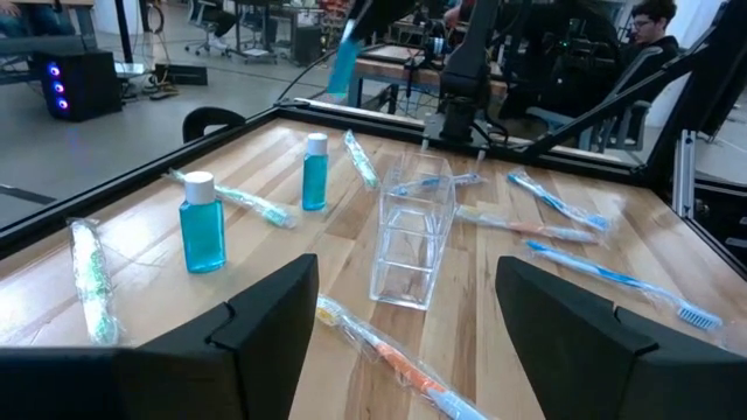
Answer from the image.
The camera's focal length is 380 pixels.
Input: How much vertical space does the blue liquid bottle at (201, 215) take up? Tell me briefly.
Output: The blue liquid bottle at (201, 215) stands 89 mm high.
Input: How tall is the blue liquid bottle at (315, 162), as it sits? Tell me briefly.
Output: As it sits, the blue liquid bottle at (315, 162) is 88 mm tall.
